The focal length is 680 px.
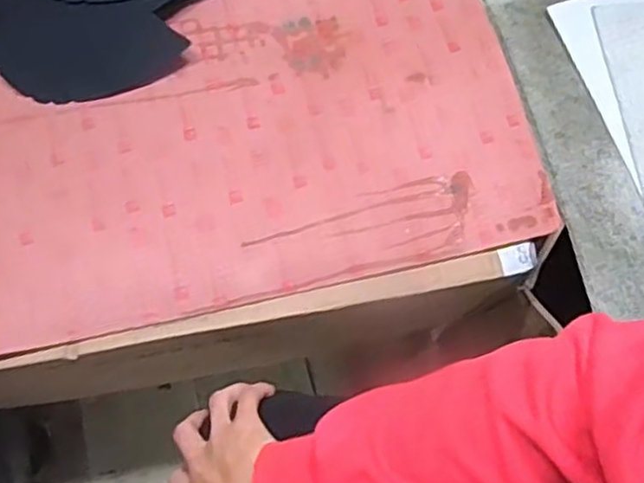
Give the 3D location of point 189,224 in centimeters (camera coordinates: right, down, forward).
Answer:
(-13.4, -2.0, 70.3)

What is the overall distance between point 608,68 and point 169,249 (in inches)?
23.64

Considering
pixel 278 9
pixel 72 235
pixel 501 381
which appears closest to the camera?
pixel 501 381

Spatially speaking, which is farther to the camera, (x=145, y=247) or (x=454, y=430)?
(x=145, y=247)

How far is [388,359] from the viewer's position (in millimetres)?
1267

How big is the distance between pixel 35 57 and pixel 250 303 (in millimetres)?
359

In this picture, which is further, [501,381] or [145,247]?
[145,247]

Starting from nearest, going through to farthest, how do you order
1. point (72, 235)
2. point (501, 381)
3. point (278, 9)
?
point (501, 381) < point (72, 235) < point (278, 9)

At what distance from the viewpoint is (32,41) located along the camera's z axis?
73.1cm

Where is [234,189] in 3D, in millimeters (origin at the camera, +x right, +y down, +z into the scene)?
(-91, -56, 716)

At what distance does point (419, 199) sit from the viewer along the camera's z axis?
2.309 feet

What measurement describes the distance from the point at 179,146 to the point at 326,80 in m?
0.178

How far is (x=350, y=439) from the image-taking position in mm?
402

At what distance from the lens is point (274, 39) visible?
2.533 feet

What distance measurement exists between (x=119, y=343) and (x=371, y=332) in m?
0.659

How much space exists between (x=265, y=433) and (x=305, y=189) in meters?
0.292

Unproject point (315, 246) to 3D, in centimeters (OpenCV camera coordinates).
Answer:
(-0.6, 0.2, 69.8)

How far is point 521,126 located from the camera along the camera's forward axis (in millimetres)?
729

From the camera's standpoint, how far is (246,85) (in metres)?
0.753

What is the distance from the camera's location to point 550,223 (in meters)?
0.702

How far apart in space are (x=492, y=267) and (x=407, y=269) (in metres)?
0.088

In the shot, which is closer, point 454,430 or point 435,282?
point 454,430

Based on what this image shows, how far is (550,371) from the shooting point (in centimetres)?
34.1
